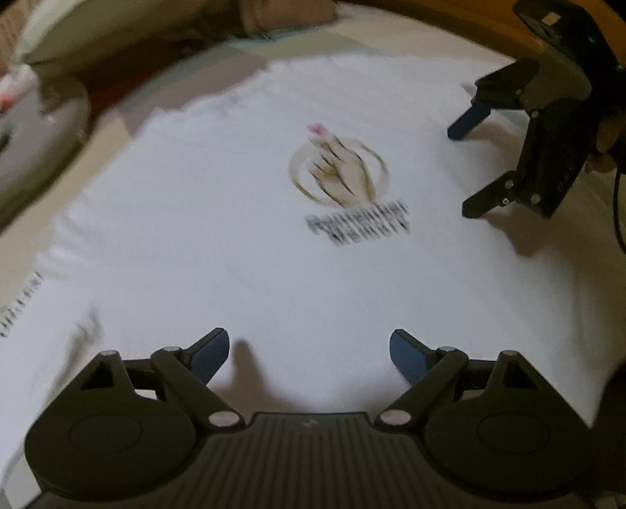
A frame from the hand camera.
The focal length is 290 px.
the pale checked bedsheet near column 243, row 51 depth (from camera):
40.4cm
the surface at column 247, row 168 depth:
24.4cm
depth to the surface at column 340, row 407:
15.1cm
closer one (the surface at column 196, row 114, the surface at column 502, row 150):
the surface at column 502, row 150
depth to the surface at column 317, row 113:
27.8cm
